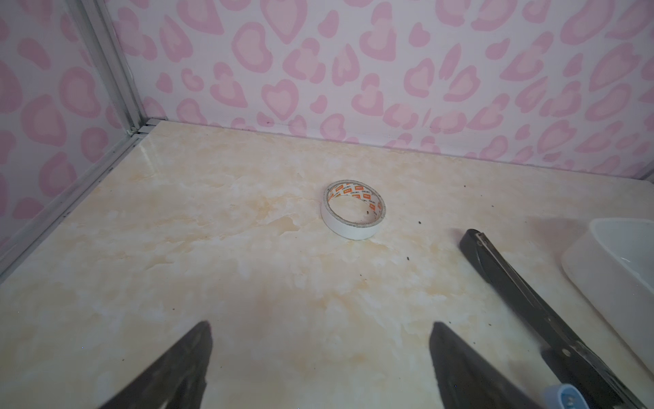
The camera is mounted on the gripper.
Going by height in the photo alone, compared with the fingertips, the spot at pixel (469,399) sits lower.
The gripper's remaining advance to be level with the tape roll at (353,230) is 19.3 centimetres.
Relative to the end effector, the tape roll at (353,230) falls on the right.
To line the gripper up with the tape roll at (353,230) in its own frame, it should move 4.9 centimetres right and 7.7 centimetres down.
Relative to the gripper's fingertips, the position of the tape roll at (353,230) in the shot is higher.
